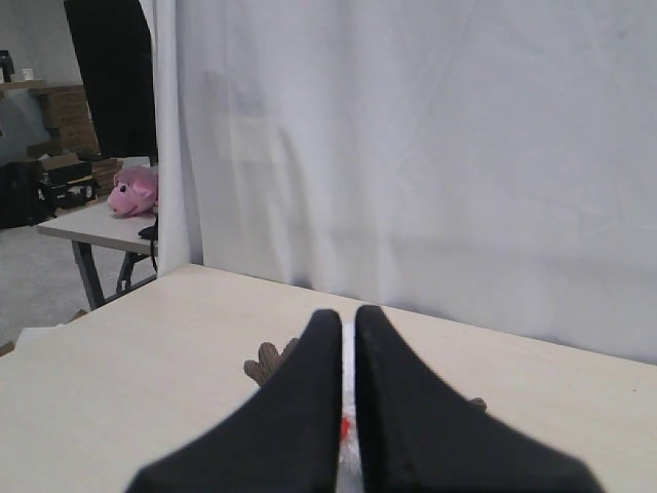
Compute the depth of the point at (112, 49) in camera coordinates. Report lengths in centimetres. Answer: The depth is 116.4 centimetres.
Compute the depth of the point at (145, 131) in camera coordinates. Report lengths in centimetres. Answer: The depth is 121.8 centimetres.
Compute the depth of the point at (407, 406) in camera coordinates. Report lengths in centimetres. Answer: The depth is 7.3 centimetres.
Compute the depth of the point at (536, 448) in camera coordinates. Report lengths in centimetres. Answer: The depth is 6.0 centimetres.
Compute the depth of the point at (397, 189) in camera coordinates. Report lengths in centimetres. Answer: The depth is 78.6 centimetres.
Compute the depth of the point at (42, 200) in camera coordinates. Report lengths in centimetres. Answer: The depth is 409.8 centimetres.
